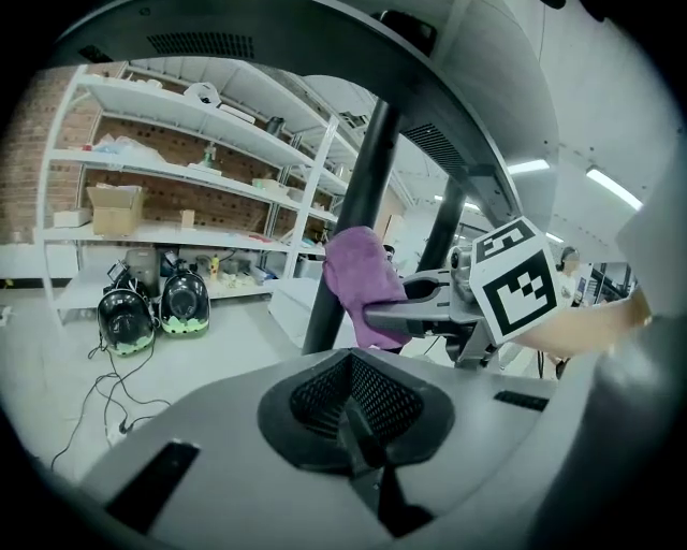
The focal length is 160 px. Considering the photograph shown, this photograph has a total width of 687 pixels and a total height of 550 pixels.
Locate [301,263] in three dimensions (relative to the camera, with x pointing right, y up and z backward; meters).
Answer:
(-0.522, 0.087, -1.852)

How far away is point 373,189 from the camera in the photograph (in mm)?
189

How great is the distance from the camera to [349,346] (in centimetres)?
90.0

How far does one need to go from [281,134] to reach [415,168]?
9.958 ft

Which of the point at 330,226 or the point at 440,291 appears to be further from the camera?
the point at 330,226

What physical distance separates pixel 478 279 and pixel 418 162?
13.027ft

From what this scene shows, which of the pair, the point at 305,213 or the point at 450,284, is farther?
the point at 305,213

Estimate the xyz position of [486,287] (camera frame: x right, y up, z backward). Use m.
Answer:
(0.096, -0.011, -0.090)

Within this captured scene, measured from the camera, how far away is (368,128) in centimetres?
17.7

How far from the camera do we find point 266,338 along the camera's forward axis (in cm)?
108.2

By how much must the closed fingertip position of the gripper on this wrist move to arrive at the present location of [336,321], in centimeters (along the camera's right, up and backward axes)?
(-2.2, -2.1, -12.2)

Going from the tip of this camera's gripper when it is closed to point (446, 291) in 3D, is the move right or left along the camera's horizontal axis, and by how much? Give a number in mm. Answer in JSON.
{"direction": "right", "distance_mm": 96}

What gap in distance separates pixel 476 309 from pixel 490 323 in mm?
16

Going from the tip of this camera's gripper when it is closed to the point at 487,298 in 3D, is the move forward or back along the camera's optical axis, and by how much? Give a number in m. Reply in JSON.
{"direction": "back", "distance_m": 0.019}

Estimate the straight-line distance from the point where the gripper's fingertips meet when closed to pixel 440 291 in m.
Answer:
0.107

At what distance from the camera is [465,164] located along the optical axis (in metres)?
0.144

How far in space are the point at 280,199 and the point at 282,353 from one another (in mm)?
1198

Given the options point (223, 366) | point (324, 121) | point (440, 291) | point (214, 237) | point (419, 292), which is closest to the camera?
point (440, 291)

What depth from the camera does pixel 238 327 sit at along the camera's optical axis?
1.083m

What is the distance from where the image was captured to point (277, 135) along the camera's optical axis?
104.5cm

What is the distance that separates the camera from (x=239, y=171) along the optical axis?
1.360 metres

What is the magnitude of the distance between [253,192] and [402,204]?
16.968 feet

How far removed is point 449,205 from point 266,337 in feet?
4.272

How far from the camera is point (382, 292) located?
0.181 meters

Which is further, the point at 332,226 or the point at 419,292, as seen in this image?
the point at 332,226

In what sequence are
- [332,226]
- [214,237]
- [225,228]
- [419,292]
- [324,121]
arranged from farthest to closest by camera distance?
1. [332,226]
2. [225,228]
3. [324,121]
4. [214,237]
5. [419,292]

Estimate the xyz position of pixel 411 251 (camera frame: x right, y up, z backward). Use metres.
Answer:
(2.286, 0.671, -5.382)
